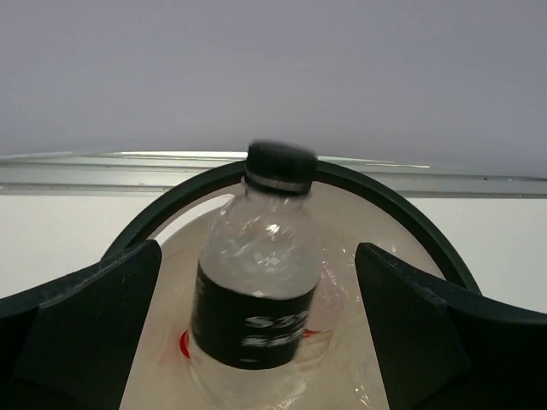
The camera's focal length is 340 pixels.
Along the line the hand is pointing, how far ahead of the fingertips does the bin at (388, 201) lie (cm)? Tell me briefly.
=> 3 centimetres.
With respect to the gripper, is the bin at (388, 201) located on the left or on the right? Tell me briefly.
=> Easy: right.
